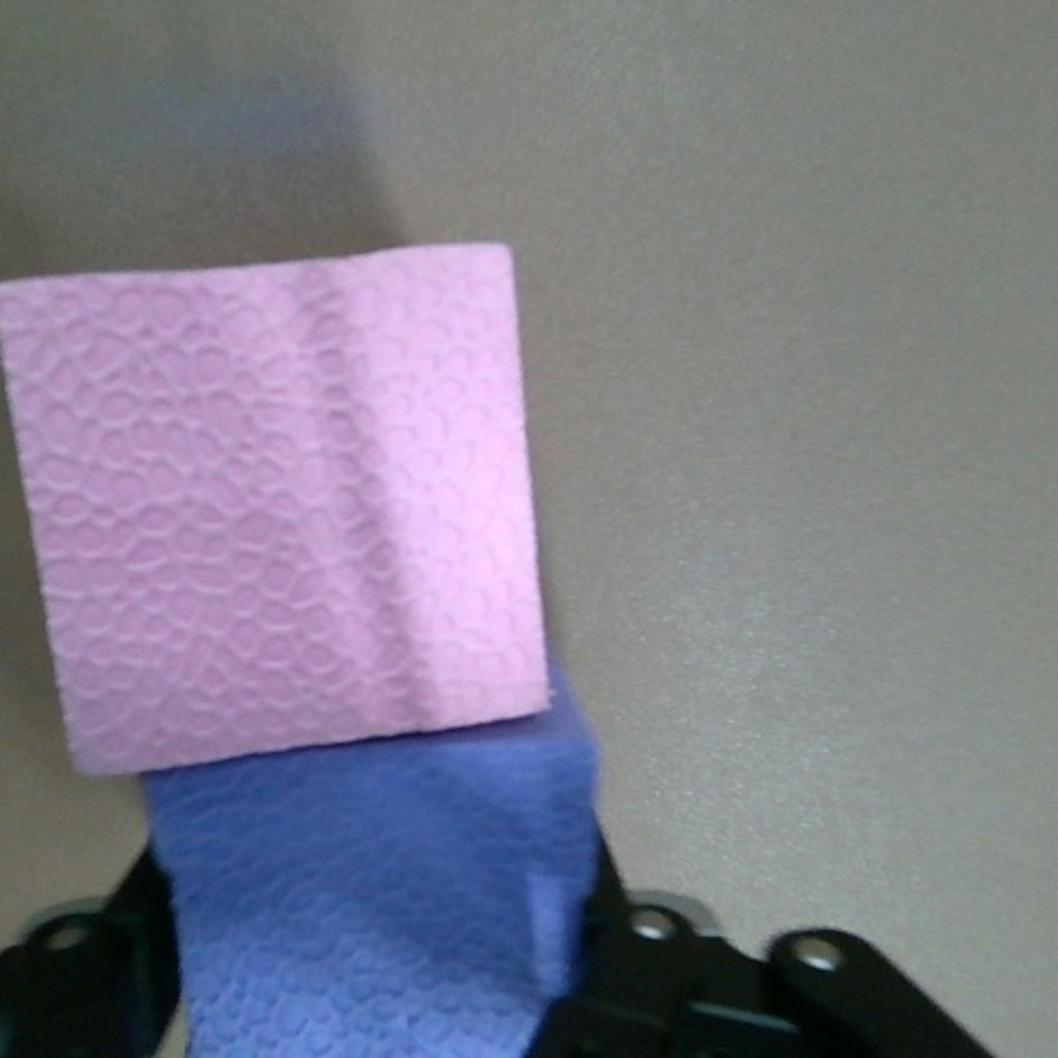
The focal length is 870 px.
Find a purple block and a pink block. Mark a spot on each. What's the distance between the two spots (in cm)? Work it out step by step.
Purple block: at (370, 879), depth ≈ 11.4 cm
Pink block: at (278, 507), depth ≈ 10.4 cm
Gap in the image plane ≈ 4.9 cm
Depth gap = 11.4 − 10.4 = 1.0 cm
Total distance = √(gap in the image plane² + depth gap²) = √(4.9² + 1.0²) = 5.0 cm
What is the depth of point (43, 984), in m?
0.101
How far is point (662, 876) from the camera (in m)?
0.185
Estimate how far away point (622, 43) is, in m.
0.161
